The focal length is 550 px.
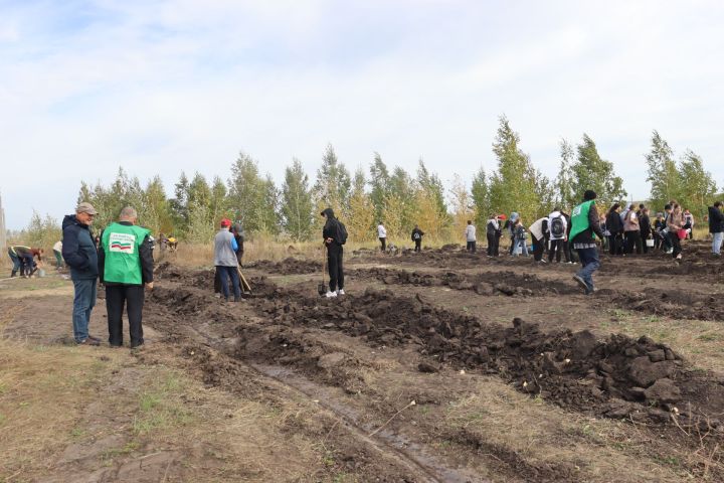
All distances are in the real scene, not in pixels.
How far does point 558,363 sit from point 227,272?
8.02 meters

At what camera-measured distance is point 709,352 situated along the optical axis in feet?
17.8

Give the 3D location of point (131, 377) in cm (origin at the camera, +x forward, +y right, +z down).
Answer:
(552, -230, 136)

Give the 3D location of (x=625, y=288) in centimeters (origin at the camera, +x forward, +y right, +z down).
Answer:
(1076, 512, 91)

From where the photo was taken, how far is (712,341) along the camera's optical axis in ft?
19.1

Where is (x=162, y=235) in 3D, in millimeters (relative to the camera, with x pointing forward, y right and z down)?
(29609, -10664, -295)

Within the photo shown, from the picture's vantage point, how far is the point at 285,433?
4.16 metres

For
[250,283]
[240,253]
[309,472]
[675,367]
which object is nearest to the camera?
[309,472]

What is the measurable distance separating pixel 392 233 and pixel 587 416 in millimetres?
37598

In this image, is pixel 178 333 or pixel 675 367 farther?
pixel 178 333

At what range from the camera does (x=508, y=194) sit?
33.4 metres

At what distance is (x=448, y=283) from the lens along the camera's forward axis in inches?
490

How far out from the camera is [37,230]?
121ft

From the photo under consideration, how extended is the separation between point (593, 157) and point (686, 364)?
35.3 meters

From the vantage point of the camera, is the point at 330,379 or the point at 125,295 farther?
the point at 125,295

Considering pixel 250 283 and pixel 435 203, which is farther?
pixel 435 203

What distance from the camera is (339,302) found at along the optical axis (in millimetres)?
10164

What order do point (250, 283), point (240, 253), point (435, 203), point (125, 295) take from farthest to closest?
point (435, 203), point (240, 253), point (250, 283), point (125, 295)

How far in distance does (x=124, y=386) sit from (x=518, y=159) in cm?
3201

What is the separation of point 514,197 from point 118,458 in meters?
31.7

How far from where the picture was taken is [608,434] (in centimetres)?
402

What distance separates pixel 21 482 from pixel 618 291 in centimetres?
908

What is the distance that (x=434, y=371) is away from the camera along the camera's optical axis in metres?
5.80
